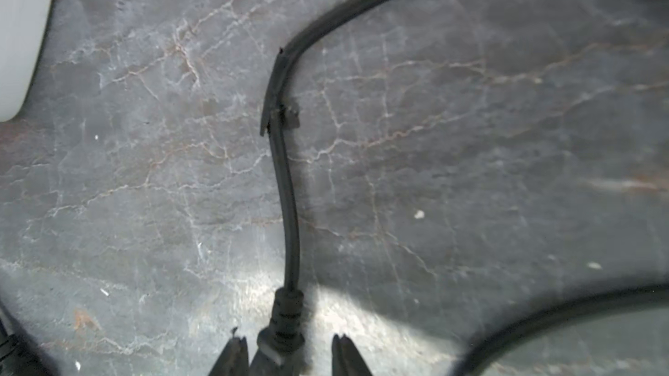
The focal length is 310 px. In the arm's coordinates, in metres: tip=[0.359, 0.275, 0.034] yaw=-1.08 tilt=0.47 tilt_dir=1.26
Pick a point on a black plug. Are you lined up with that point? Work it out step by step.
Black plug: pixel (275, 370)
Spot straight below the gripper: (305, 326)
Offset right in the image ≈ -0.007 m
Offset up in the image ≈ -0.012 m
Image right, in the arm's axes = (cos(yaw), sin(yaw)) = (cos(-1.08), sin(-1.08)) = (0.471, -0.882)
Image up, in the arm's axes = (-sin(yaw), cos(yaw)) = (0.882, 0.471)
Move = offset right · image right + offset up · image up = -0.007 · (0.471, -0.882) + (-0.012) · (0.882, 0.471) = (-0.014, 0.001) m
Target = tip + move = (0.359, 0.275) + (-0.014, 0.001) = (0.345, 0.276) m
Length of the move = √((-0.014)² + 0.001²) = 0.014 m
Lined up (within 0.02 m)? 0.014 < 0.02, so yes
